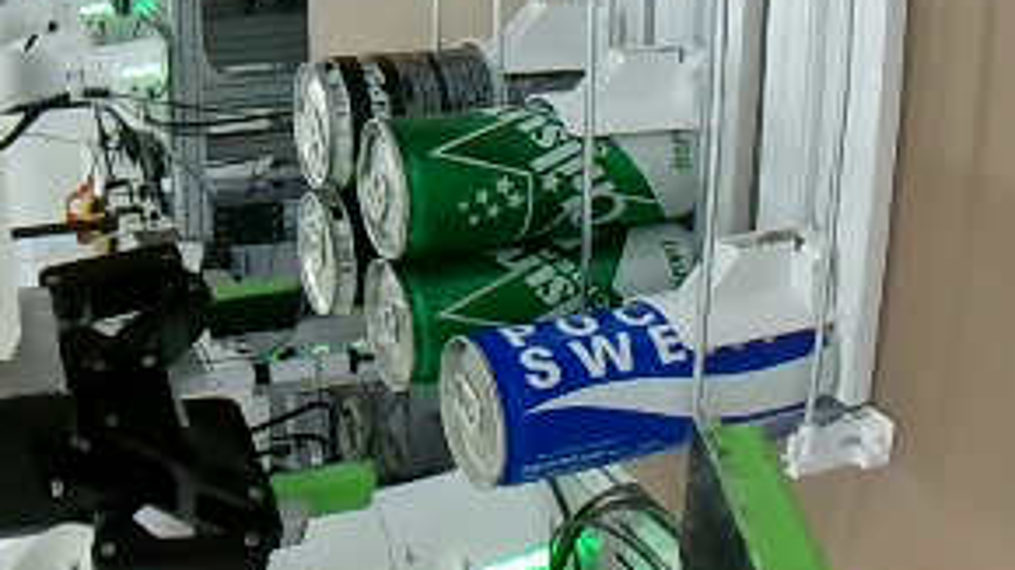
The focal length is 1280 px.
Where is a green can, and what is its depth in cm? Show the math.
Position in the image: (481, 180)
Edges: (521, 106), (534, 242)
Size in the image = sqrt((534 - 521)^2 + (242 - 106)^2) = 137 px
Physical size: about 5.2 cm
Depth = focal length * physical size / size in the image = 1280 * 5.2 / 137 = 48.6 cm
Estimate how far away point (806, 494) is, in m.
0.467
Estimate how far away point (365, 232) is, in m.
0.525
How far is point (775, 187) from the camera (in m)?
0.459
